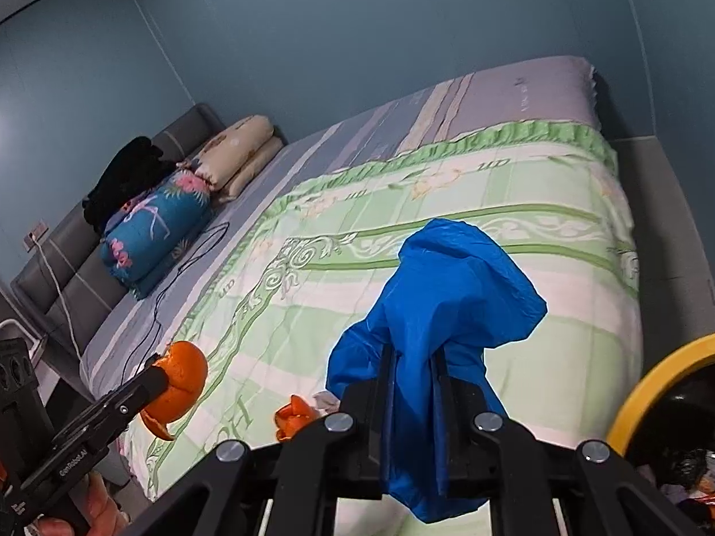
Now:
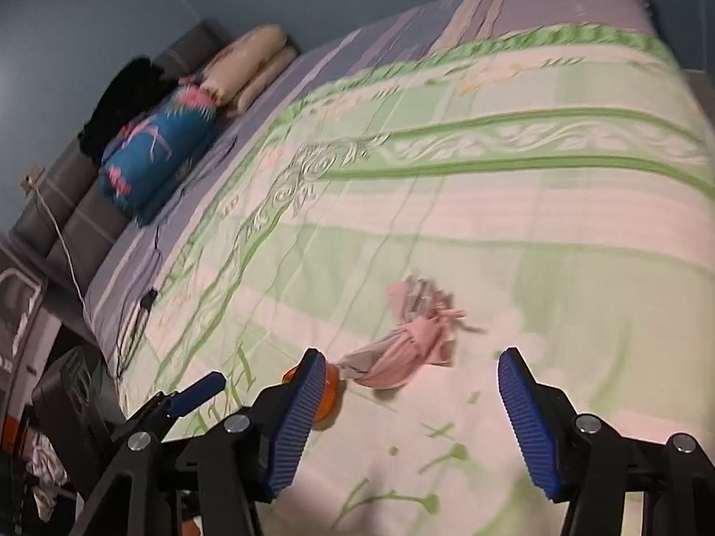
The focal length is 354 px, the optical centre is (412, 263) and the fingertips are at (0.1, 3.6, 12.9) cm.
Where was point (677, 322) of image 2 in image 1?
[551, 360]
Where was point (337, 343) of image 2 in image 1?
[315, 392]
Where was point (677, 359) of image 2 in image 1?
[549, 386]
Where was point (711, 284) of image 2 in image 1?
[587, 331]
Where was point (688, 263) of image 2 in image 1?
[564, 317]
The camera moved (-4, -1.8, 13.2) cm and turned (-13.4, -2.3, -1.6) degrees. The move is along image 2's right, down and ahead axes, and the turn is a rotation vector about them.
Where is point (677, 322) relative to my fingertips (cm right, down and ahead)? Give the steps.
Same point in image 1: (551, 360)
Lens distortion: too large to triangulate
Depth by eye ≈ 19.6 cm
Right of the camera ≈ 18.8 cm
Down from the camera ≈ 4.2 cm
Offset = (right, down, depth) - fingertips = (18.8, 4.2, 19.6) - (0.1, 3.6, 12.9) = (18.7, 0.6, 6.7) cm
Between the fingers? no
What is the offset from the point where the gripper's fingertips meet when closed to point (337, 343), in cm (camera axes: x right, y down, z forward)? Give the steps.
Same point in image 1: (315, 392)
Lens distortion: too large to triangulate
Depth by eye ≈ 35.1 cm
Right of the camera ≈ -7.7 cm
Down from the camera ≈ 8.3 cm
Offset = (right, down, depth) - fingertips = (-7.7, 8.3, 35.1) - (0.1, 3.6, 12.9) = (-7.8, 4.7, 22.2) cm
Between the fingers? no
